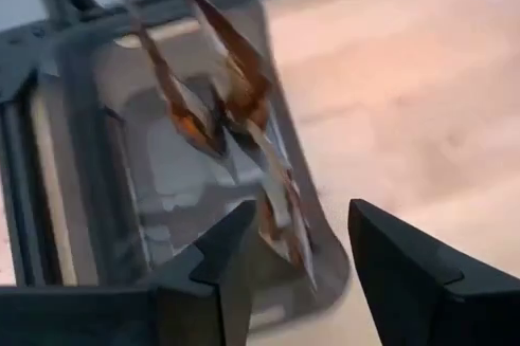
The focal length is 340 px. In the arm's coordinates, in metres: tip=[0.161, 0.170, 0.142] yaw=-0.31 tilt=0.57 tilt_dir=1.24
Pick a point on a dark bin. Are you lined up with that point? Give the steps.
Dark bin: at (87, 166)
Spot straight below the gripper: (279, 229)
Error right in the image ≈ -0.141 m
Error up in the image ≈ 0.045 m
Image right, in the arm's axes = (cos(yaw), sin(yaw)) = (cos(-0.31), sin(-0.31)) = (0.952, -0.305)
Image up, in the arm's axes = (-sin(yaw), cos(yaw)) = (0.305, 0.952)
Move = error right × image right + error up × image up = -0.141 × (0.952, -0.305) + 0.045 × (0.305, 0.952) = (-0.121, 0.086) m
Target = tip + move = (0.161, 0.170) + (-0.121, 0.086) = (0.040, 0.256) m
Distance to move = √((-0.121)² + 0.086²) = 0.148 m
Lined up (within 0.02 m)? 0.148 ≥ 0.02, so no
